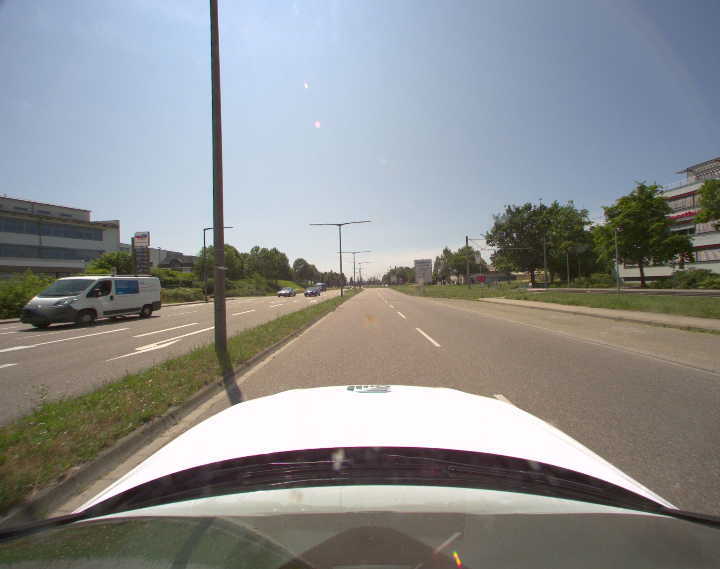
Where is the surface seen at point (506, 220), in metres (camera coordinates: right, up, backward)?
(22.91, 9.97, -43.75)

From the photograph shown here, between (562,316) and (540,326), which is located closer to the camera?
(540,326)

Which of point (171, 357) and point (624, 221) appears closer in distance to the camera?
point (171, 357)

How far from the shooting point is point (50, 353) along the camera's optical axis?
21.5 ft

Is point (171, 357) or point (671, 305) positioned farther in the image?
point (671, 305)

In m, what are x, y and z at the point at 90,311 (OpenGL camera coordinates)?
(-11.74, -1.20, -11.51)

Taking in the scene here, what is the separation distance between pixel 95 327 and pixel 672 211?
54.9 meters

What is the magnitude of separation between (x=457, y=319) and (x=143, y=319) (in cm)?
1537

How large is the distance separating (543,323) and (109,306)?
18.5 meters

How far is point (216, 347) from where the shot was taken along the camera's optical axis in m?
5.51

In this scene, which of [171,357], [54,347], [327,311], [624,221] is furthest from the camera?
[624,221]

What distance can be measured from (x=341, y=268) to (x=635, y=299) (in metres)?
24.8

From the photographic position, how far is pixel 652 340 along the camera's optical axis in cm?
654

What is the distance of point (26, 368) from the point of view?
209 inches

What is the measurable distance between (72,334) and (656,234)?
137 feet

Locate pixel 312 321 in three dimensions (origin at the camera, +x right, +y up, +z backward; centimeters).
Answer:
(-217, -158, -1117)

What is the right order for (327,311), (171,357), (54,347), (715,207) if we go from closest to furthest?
1. (171,357)
2. (54,347)
3. (327,311)
4. (715,207)

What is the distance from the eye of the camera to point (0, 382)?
4418 millimetres

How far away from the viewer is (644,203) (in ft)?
87.3

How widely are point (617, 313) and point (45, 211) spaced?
77.8 m

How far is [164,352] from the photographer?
6383 millimetres

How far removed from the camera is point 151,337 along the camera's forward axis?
8466mm

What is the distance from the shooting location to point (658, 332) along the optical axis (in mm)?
7382
